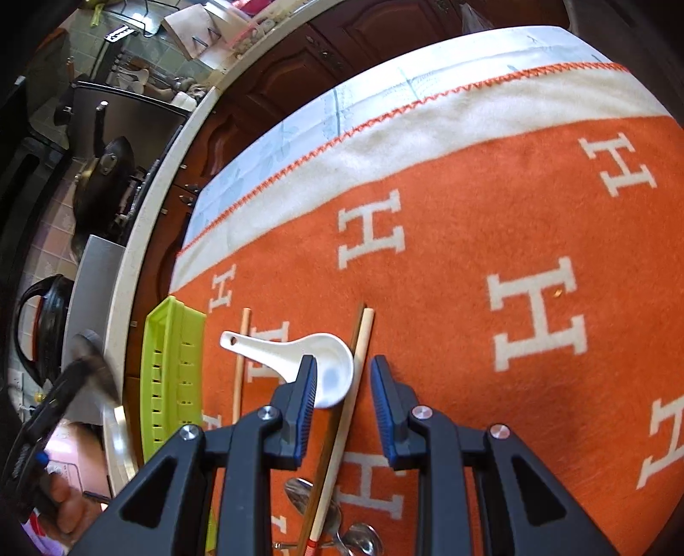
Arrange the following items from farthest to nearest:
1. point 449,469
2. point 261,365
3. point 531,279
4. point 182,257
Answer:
point 182,257
point 261,365
point 531,279
point 449,469

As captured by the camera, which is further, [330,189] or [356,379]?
[330,189]

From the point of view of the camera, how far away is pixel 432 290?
0.126m

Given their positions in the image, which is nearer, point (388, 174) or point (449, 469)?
point (449, 469)

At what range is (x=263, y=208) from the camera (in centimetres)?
24.4

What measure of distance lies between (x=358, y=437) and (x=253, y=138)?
84.6 centimetres

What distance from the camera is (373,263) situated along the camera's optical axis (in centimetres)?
15.1

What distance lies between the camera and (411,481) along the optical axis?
0.102 meters

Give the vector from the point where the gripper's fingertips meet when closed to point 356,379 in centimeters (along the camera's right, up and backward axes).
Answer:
(0.6, -0.8, -0.4)

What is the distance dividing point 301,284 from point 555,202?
6.59 inches

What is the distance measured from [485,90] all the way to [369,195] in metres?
0.132

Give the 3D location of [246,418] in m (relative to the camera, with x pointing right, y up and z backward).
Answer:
(-0.031, -0.040, -0.074)

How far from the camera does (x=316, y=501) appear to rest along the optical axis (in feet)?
0.383

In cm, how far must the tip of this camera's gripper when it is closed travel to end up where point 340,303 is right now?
4.2

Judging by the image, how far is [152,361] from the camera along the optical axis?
0.901ft

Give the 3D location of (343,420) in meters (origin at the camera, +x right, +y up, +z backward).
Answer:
(0.000, -0.067, -0.129)

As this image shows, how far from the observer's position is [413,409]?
0.269 ft

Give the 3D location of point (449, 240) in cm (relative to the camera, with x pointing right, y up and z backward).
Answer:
(5.6, 2.8, -12.7)

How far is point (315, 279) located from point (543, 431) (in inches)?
6.27

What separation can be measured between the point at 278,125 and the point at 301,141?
0.362 ft

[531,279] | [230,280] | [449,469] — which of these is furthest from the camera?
[230,280]

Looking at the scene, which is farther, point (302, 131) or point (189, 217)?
point (189, 217)

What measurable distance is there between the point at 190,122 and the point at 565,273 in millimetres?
754

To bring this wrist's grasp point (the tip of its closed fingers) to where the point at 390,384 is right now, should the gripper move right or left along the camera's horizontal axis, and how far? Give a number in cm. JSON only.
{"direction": "right", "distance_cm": 1.8}

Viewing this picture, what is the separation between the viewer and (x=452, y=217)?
0.128 meters

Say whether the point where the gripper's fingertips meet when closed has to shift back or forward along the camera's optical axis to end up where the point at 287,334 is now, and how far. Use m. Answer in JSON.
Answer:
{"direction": "forward", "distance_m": 0.047}

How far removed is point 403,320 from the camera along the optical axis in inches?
5.15
